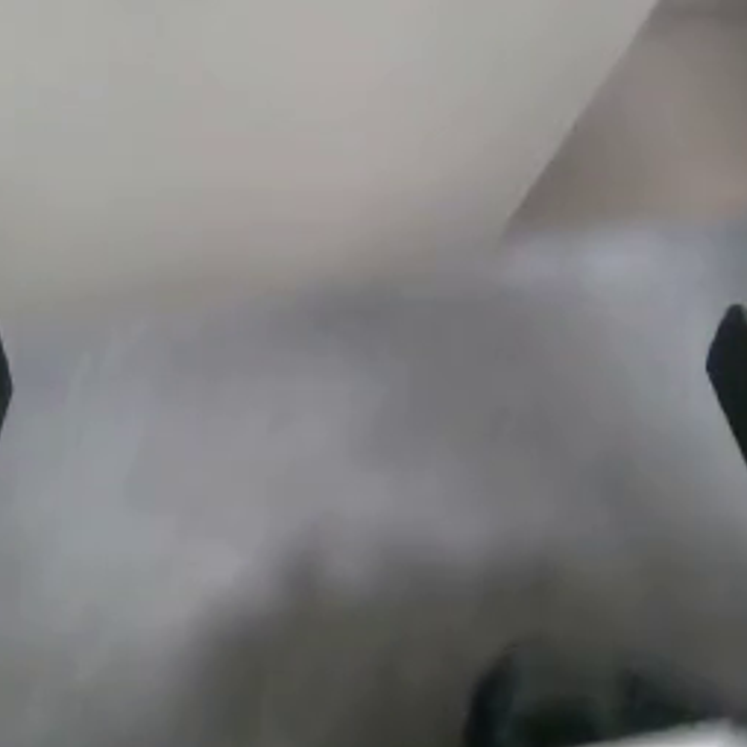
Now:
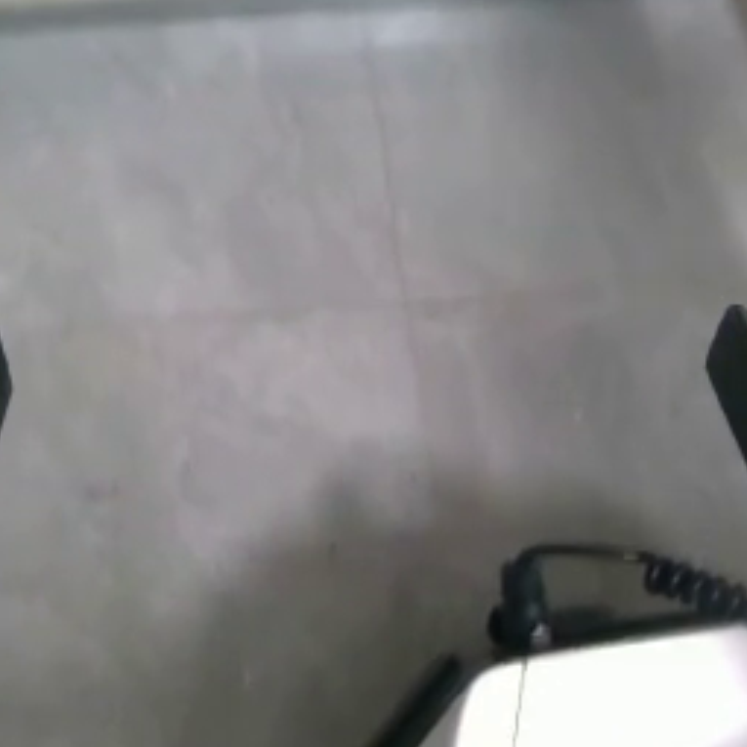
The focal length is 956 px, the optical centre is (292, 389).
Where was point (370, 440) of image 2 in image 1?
hidden
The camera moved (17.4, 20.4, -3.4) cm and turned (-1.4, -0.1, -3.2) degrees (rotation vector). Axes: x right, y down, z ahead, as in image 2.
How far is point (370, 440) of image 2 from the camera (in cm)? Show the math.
Match in image 1: hidden, so can't triangulate
Estimated depth: about 75.1 cm
